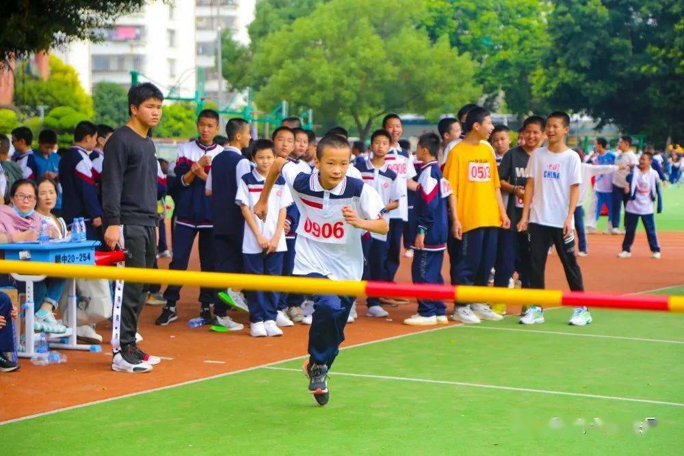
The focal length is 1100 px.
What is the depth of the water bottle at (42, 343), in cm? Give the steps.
Edge pixels: (42, 333), (42, 353)
Real span ≈ 15.9 cm
Span in pixels = 353 − 333 = 20 px
Distance from the camera = focal length × real span / span in pixels = 1100 × 15.9 / 20 = 874.5 cm
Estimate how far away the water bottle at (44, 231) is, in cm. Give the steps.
Edge pixels: (43, 218), (46, 241)
Real span ≈ 18.9 cm
Span in pixels = √((46 − 43)² + (241 − 218)²) = 23 px
Distance from the camera = focal length × real span / span in pixels = 1100 × 18.9 / 23 = 903.9 cm
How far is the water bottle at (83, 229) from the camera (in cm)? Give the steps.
Edge pixels: (82, 217), (83, 240)
Real span ≈ 18.6 cm
Span in pixels = √((83 − 82)² + (240 − 217)²) = 23 px
Distance from the camera = focal length × real span / span in pixels = 1100 × 18.6 / 23 = 889.6 cm
